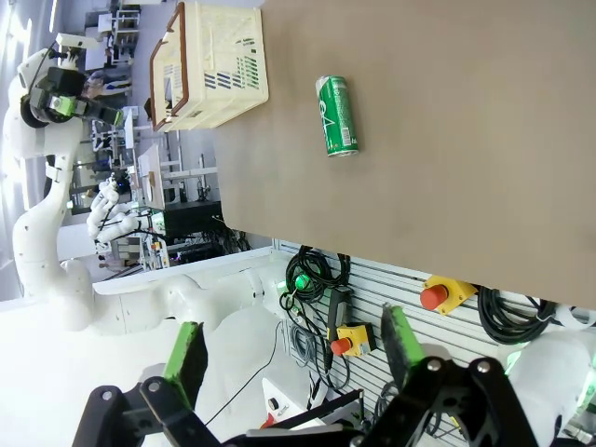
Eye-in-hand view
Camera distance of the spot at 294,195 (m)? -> Somewhere near 0.741 metres.
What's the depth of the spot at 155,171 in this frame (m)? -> Approximately 2.747 metres.
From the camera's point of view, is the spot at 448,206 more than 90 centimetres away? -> no
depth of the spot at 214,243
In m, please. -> 3.553 metres, roughly.
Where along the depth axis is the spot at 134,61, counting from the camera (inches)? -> Looks like 246.7 inches.
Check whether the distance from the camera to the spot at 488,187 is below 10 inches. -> no
